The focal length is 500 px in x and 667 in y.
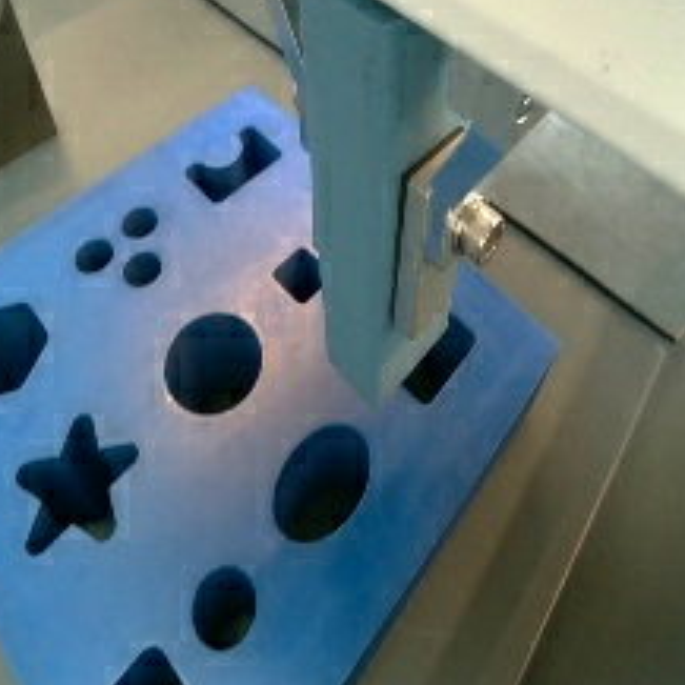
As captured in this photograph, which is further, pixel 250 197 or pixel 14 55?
pixel 14 55

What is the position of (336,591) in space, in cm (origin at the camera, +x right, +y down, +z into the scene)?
(-0.2, 6.8, 17.7)

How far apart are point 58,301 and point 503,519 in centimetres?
23.0

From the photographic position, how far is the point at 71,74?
41.1 cm

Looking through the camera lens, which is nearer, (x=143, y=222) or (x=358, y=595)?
(x=358, y=595)

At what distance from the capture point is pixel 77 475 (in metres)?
0.210

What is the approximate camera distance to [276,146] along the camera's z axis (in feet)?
0.970

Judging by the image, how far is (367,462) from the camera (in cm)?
20.7

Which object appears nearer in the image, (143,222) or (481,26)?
(481,26)

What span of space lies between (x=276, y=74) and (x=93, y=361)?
275mm

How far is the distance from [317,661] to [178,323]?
0.129m

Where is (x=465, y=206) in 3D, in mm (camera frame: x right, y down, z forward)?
(30, -25, 121)

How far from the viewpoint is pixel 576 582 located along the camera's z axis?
22.6cm

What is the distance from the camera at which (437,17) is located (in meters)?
0.079

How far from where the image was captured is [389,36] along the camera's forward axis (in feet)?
0.318

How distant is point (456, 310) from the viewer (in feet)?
0.793

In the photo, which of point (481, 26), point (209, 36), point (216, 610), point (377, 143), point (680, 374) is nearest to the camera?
point (481, 26)

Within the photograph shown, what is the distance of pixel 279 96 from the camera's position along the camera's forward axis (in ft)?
1.335

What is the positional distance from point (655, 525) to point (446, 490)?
0.091 meters

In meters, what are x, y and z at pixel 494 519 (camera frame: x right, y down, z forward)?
(0.076, 0.067, 0.245)

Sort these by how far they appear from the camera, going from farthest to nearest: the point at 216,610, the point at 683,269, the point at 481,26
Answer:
the point at 683,269
the point at 216,610
the point at 481,26

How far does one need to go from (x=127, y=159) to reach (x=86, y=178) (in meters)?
0.030

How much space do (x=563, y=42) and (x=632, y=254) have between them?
28.5 cm
